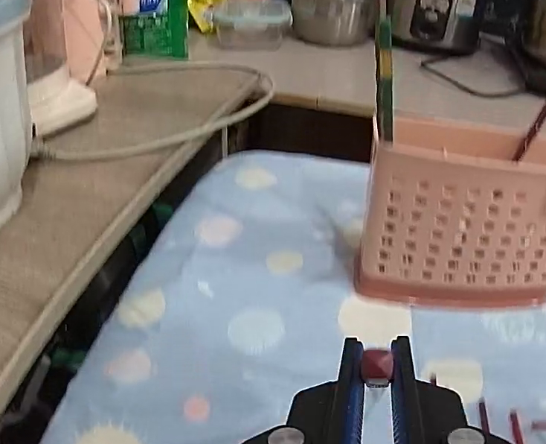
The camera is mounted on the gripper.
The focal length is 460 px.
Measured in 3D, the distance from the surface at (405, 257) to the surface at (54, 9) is 533 millimetres.
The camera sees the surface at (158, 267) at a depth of 420 millimetres.
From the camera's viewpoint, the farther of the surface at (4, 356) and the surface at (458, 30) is the surface at (458, 30).
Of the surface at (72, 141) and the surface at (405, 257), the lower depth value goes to the surface at (405, 257).
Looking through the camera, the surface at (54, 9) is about 513 millimetres away.
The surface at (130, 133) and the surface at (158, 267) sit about 168 millimetres from each other.
